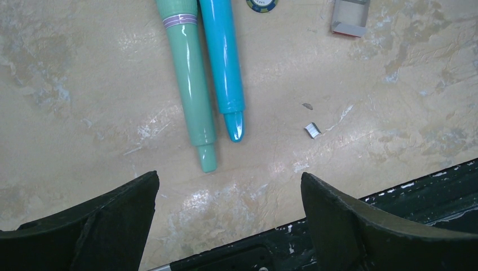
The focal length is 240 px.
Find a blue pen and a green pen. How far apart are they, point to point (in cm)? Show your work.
Blue pen: at (231, 82), depth ≈ 26.7 cm
Green pen: at (193, 84), depth ≈ 26.5 cm
Offset in the image plane ≈ 4.1 cm
Depth offset = 26.7 - 26.5 = 0.2 cm
Distance = sqrt(offset in the image plane^2 + depth offset^2) = sqrt(4.1^2 + 0.2^2) = 4.1 cm
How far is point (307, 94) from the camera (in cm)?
30.3
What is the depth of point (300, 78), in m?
0.300
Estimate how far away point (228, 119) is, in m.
0.279
